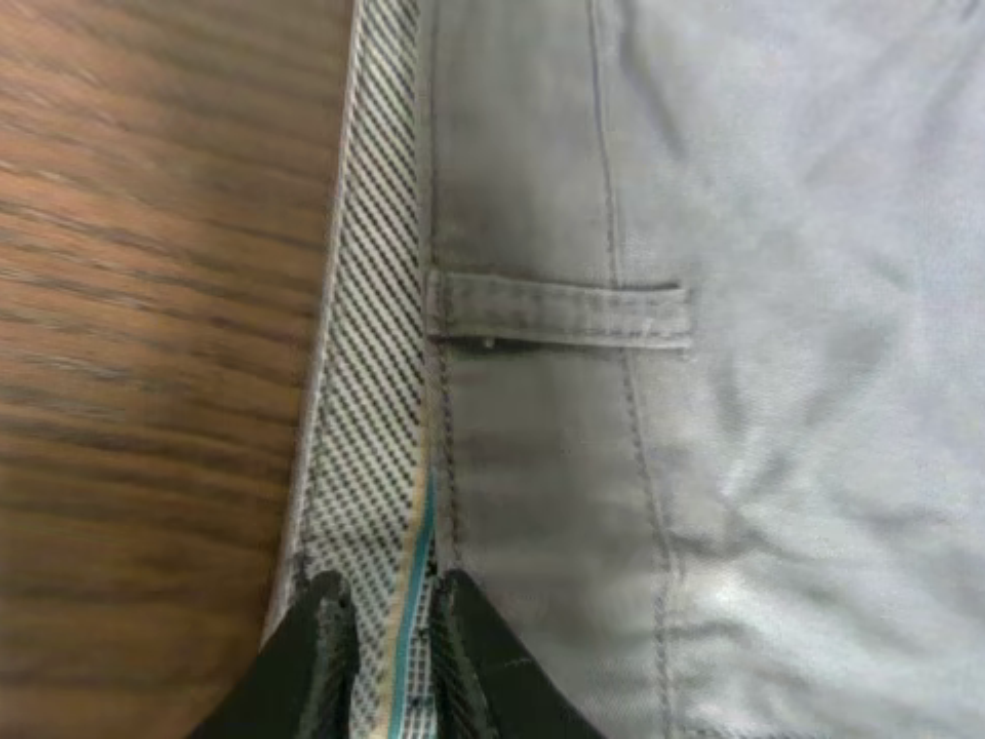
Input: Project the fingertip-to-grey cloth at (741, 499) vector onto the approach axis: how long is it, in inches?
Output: 1.4 in
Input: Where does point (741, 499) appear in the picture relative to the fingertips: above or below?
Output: above
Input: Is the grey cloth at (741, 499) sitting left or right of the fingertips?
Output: right
